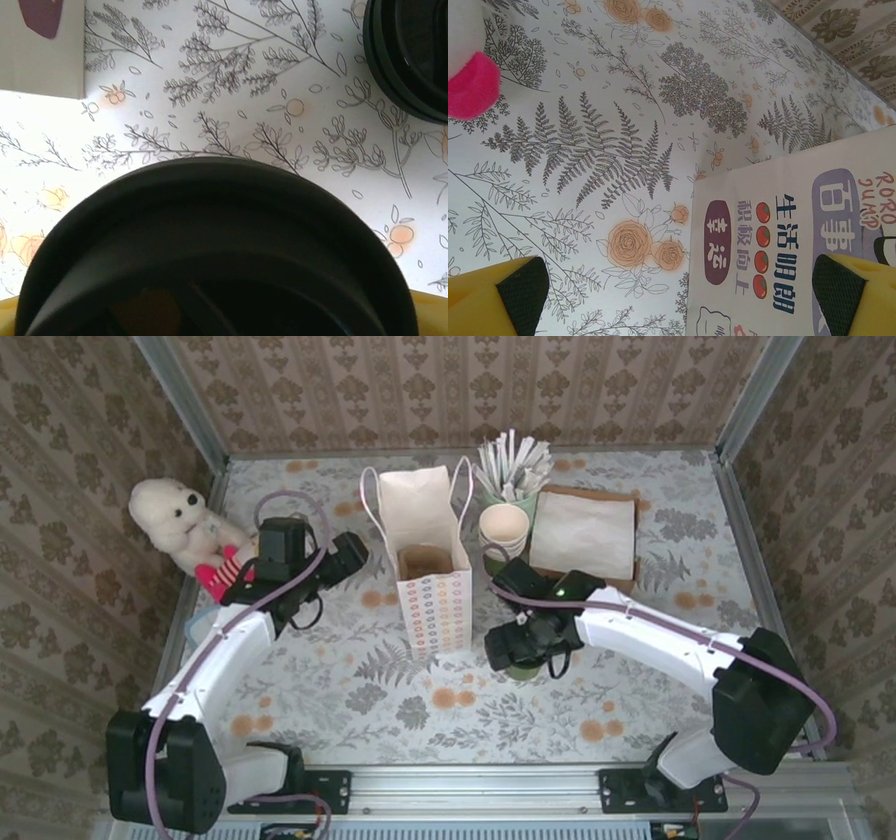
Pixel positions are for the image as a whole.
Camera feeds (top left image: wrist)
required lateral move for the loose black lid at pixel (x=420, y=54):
Right.
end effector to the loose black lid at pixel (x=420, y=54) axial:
0.08 m.
